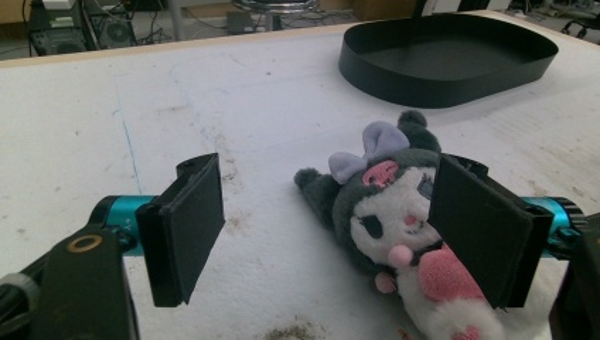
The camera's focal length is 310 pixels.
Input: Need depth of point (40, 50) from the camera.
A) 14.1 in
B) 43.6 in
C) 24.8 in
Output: B)
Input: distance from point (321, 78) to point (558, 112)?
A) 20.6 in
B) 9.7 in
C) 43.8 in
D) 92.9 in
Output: B)
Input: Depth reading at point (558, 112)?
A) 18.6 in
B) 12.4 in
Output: B)
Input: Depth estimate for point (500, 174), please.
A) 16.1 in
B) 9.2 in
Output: B)
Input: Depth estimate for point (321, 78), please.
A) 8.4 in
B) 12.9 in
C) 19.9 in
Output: B)
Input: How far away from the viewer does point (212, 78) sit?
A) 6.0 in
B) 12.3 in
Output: B)
